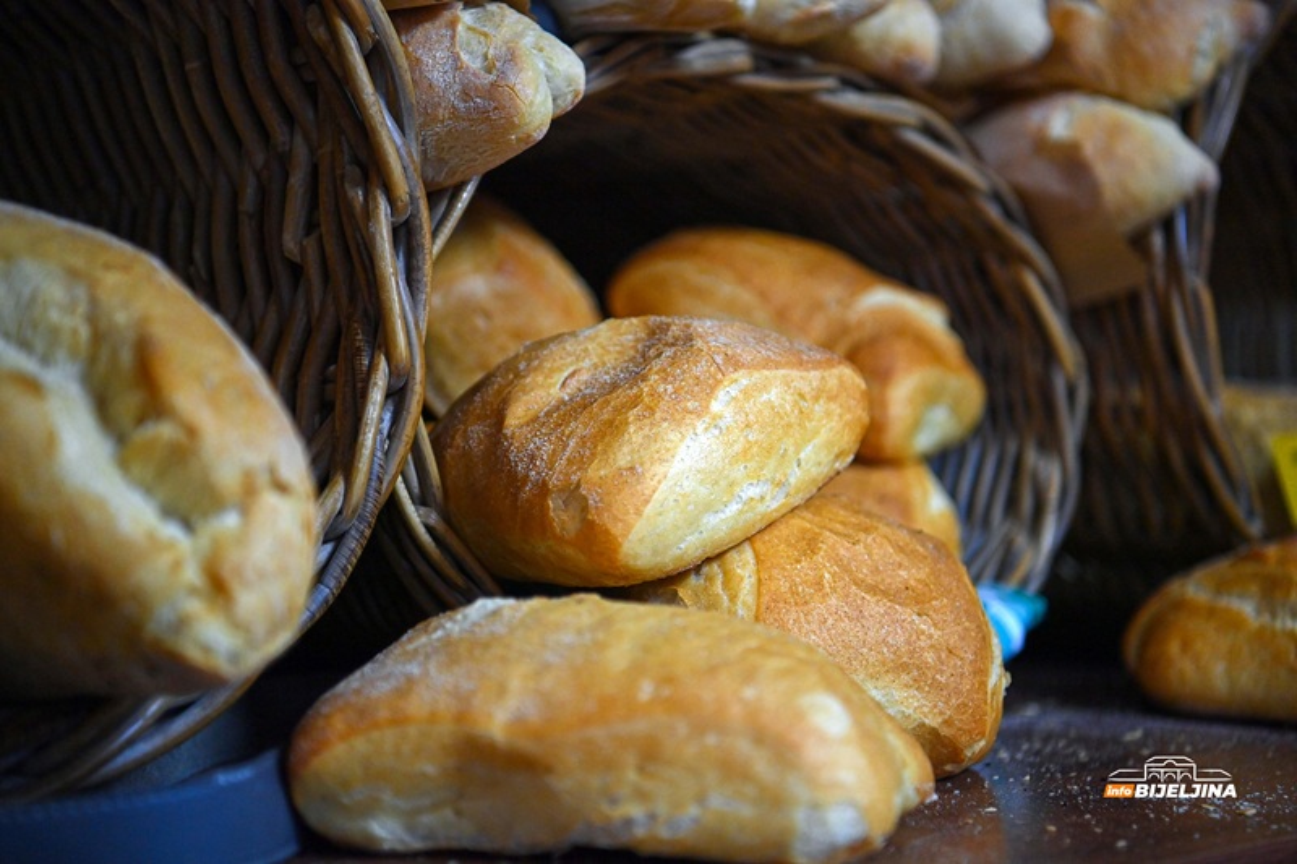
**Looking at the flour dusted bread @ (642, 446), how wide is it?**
3.8 inches.

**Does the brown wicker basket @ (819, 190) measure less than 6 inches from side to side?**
No.

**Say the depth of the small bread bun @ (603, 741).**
22.4 inches.

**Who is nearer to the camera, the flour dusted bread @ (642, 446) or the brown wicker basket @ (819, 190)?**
The flour dusted bread.

